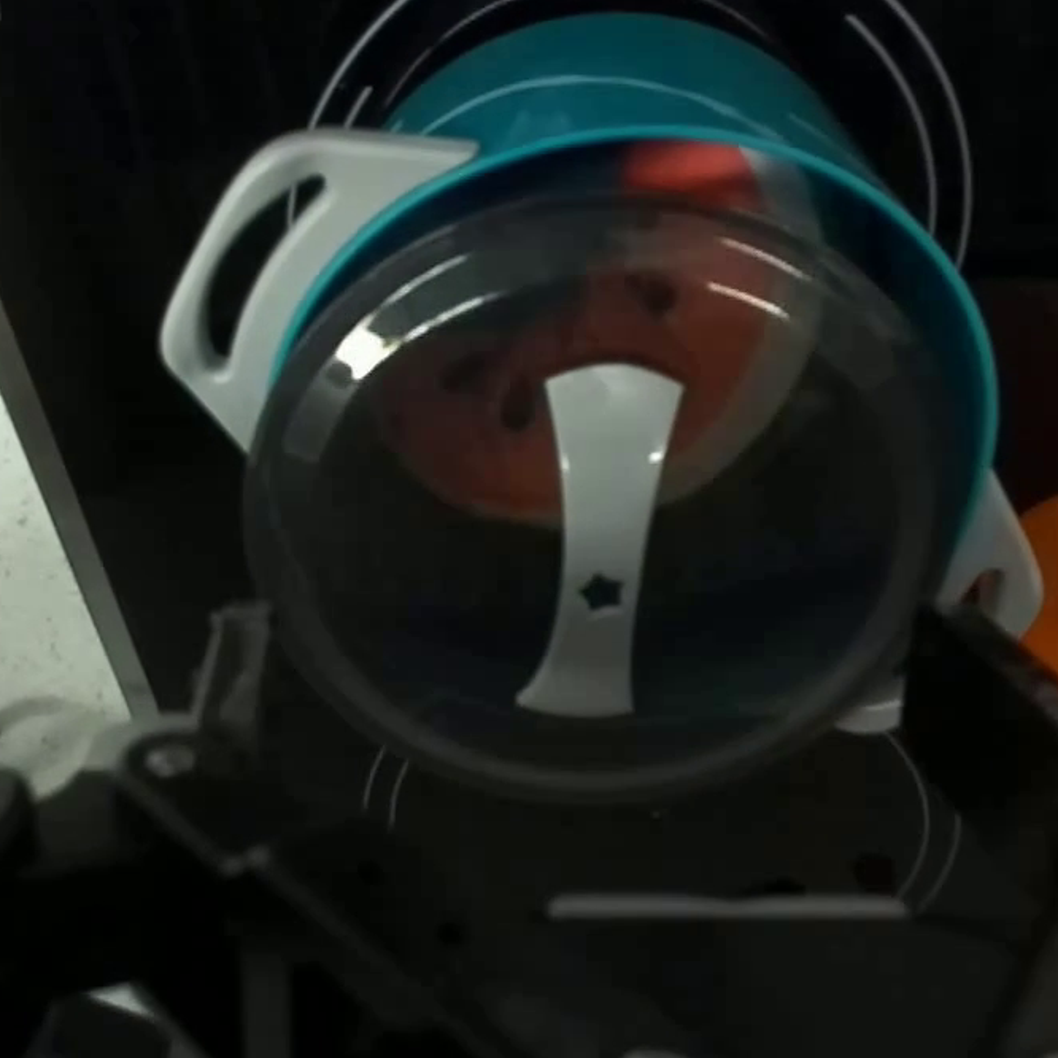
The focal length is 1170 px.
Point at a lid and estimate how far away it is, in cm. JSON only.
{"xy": [604, 539], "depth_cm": 17.0}
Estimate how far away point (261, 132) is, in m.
0.24
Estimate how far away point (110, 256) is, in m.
0.27
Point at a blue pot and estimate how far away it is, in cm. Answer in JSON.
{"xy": [612, 70], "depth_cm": 17.5}
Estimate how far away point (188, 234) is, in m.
0.26
